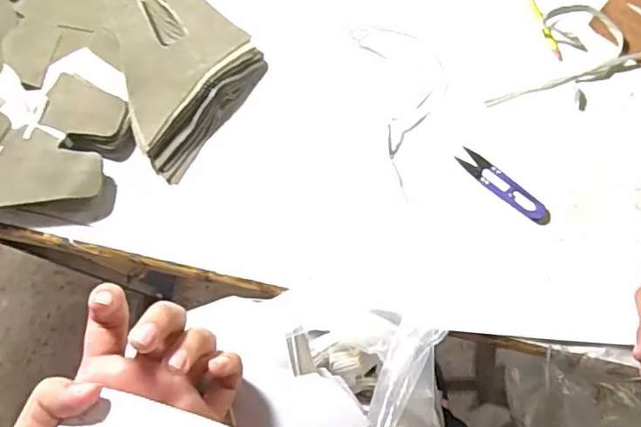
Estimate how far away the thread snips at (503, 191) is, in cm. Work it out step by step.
Edge pixels: (458, 155), (546, 225)
Actual size ≈ 11.1 cm
Size in the image = √((546 - 458)² + (225 - 155)²) = 112 px
Focal length ≈ 570 px
Depth = focal length × actual size / size in the image = 570 × 11.1 / 112 = 56.5 cm
